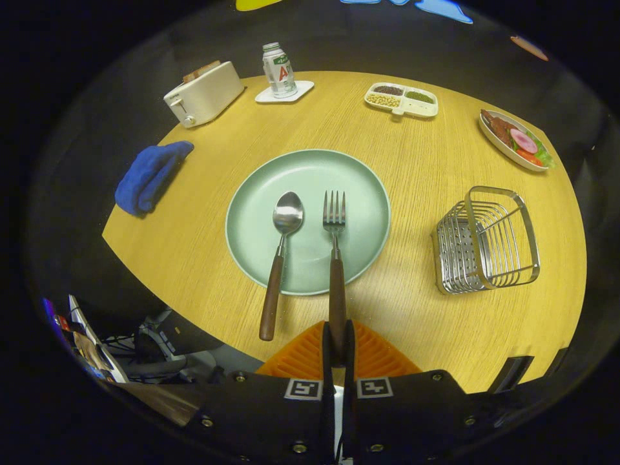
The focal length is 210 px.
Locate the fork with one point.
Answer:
(335, 258)

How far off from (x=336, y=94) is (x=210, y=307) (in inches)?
21.42

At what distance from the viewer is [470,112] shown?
31.8 cm

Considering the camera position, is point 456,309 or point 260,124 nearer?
point 456,309

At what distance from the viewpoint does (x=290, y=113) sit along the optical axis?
1.258 feet

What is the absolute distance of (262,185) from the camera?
0.30m

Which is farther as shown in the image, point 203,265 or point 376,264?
point 203,265

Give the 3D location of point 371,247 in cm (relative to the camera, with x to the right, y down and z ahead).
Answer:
(6.7, 1.8, 22.7)

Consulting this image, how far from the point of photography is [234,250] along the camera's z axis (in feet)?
0.81

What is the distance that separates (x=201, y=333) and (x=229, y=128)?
0.93 m

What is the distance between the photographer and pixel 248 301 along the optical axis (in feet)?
0.81

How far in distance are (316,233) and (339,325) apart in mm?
149

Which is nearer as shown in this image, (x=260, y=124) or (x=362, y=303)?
(x=362, y=303)

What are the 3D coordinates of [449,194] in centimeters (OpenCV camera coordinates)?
(19.4, -6.4, 24.8)

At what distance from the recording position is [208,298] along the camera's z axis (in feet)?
0.85

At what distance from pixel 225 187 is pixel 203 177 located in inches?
2.93

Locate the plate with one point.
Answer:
(361, 194)

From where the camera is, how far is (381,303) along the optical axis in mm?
214

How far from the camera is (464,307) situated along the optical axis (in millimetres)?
187
